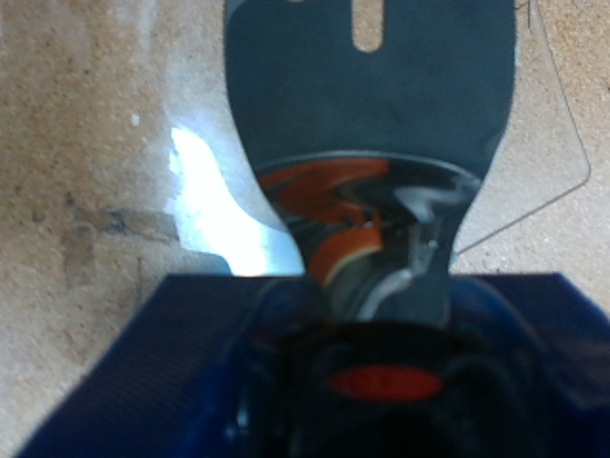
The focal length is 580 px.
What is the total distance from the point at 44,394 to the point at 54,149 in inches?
3.71

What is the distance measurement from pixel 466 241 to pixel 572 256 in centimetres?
7.3

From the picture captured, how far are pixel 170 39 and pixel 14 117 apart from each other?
0.067 meters

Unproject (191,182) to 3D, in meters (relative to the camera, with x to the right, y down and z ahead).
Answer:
(-0.052, -0.019, 0.245)

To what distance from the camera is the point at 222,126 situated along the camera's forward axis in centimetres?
24.9

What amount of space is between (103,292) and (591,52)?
0.935 ft

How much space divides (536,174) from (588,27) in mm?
89

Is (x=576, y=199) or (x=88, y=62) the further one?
(x=576, y=199)

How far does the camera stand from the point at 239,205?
253 mm

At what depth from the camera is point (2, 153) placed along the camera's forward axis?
0.713ft

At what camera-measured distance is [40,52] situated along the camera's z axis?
22.0 centimetres

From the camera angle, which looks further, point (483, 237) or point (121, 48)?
point (483, 237)

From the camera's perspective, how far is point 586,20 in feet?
1.067

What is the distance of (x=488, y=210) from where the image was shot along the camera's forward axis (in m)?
0.305

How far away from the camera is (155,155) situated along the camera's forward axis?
23.9cm

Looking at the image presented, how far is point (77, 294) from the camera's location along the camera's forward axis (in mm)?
230

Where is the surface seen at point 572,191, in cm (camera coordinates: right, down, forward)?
(14.4, -2.0, 32.7)

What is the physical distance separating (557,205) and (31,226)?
0.857 feet

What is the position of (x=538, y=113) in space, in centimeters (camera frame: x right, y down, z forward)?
(12.0, -6.1, 31.5)

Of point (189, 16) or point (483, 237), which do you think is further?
point (483, 237)

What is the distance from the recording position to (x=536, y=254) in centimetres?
31.9
